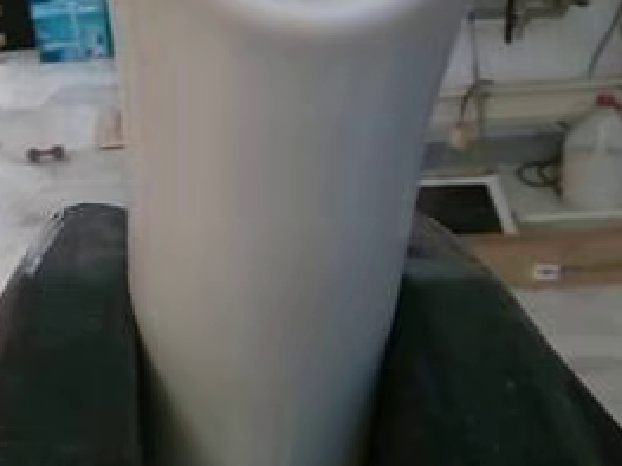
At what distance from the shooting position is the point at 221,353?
0.069 metres

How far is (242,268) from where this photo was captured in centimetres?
6.5

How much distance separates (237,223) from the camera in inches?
2.51

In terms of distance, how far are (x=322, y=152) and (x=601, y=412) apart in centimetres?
2.8

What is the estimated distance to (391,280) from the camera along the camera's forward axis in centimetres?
7.1

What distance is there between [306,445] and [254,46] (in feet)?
0.106

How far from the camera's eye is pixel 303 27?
5.8cm

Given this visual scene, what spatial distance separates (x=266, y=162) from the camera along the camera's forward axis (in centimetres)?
6.2

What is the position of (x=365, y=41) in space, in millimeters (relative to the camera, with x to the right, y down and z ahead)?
(3, -12, 60)

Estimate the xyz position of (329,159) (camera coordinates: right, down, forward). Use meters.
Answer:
(0.001, -0.005, 0.062)

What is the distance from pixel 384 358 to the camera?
3.02 inches

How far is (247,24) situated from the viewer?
0.191 ft

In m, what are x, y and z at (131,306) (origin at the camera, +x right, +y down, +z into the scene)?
(-0.013, 0.005, 0.072)

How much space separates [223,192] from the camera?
6.3 centimetres
